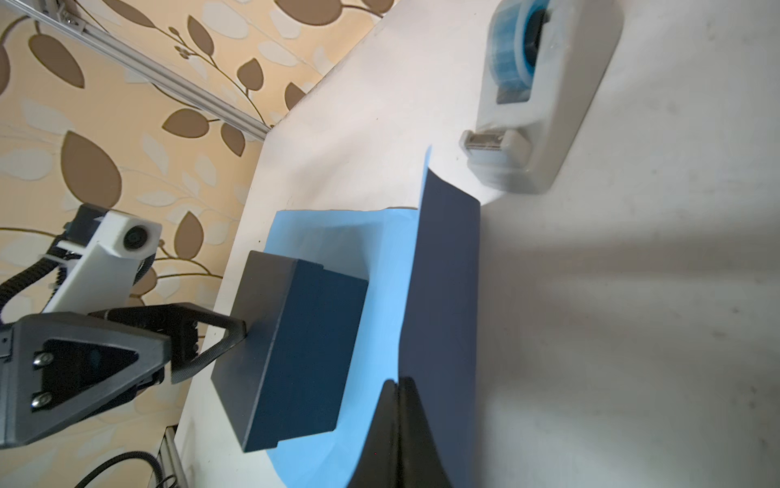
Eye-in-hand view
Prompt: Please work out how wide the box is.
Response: ~10.6 cm

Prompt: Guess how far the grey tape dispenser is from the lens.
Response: ~14.6 cm

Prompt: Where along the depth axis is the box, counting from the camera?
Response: ~21.3 cm

